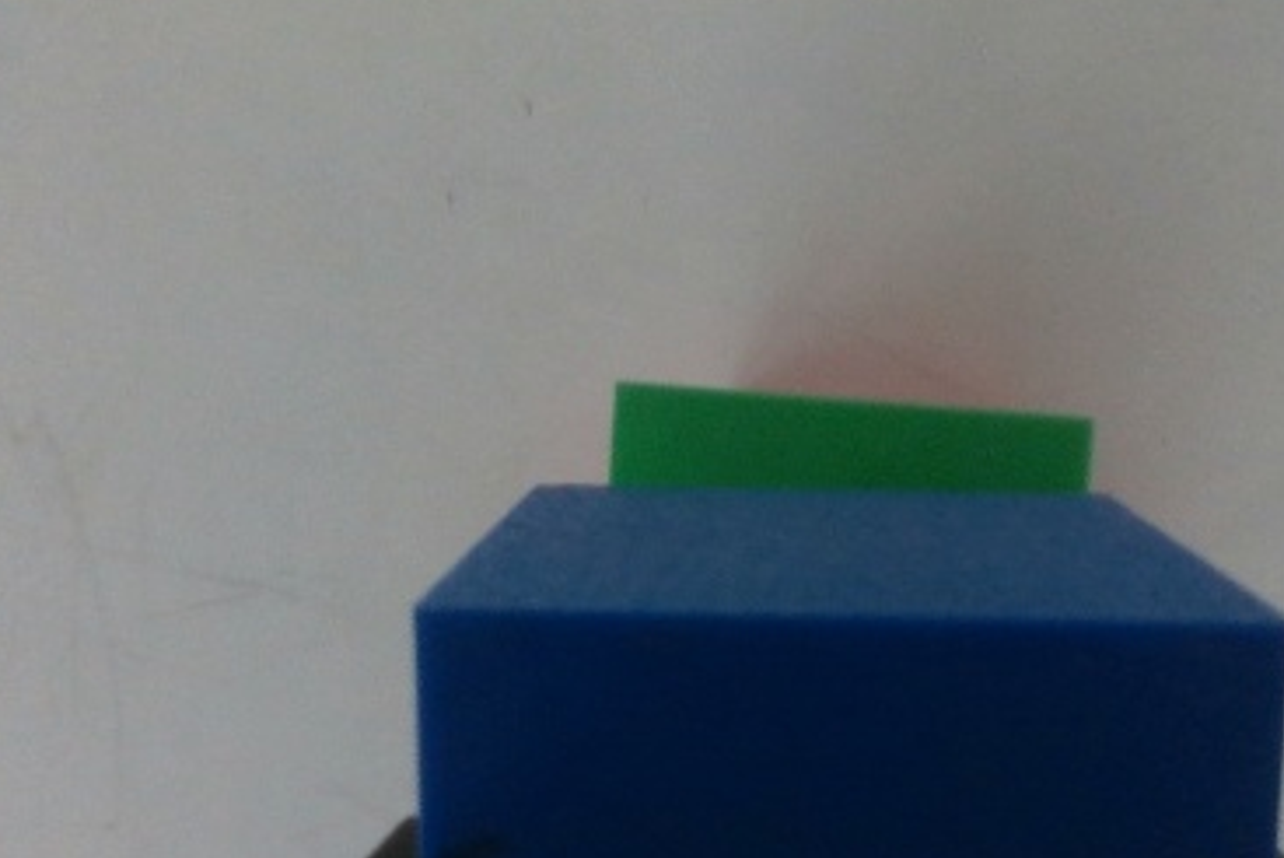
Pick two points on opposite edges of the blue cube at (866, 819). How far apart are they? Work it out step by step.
Physical span ≈ 5.4 cm
Edges: (421, 819), (1275, 819)
Apparent span = 1275 − 421 = 854 px
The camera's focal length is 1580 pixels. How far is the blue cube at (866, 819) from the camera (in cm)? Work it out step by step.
Depth = focal length × physical span ÷ apparent span = 1580 × 5.4 ÷ 854 = 10.0 cm
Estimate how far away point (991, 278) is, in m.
0.256
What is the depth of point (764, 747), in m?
0.097
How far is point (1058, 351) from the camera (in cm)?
25.5
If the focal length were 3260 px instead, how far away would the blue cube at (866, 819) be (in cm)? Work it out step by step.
Depth = focal length × physical span ÷ apparent span = 3260 × 5.4 ÷ 854 = 20.6 cm
